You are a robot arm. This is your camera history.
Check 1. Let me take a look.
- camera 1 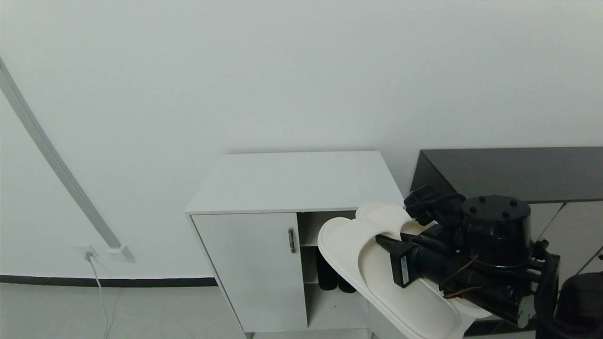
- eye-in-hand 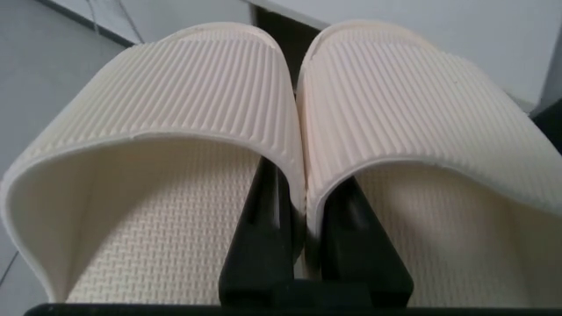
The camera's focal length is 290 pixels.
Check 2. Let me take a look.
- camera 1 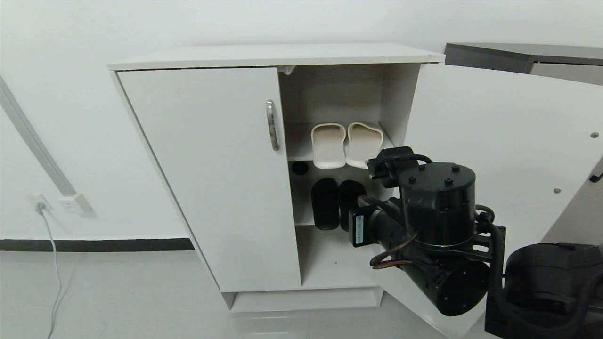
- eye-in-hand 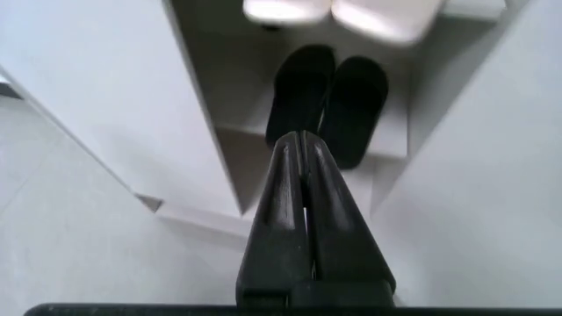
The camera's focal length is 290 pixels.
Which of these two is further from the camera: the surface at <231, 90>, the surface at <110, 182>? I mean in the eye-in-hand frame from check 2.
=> the surface at <110, 182>
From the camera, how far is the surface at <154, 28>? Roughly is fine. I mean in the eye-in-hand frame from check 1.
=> 28 inches
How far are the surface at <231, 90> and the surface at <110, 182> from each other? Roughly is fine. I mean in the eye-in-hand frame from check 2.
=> 21 inches
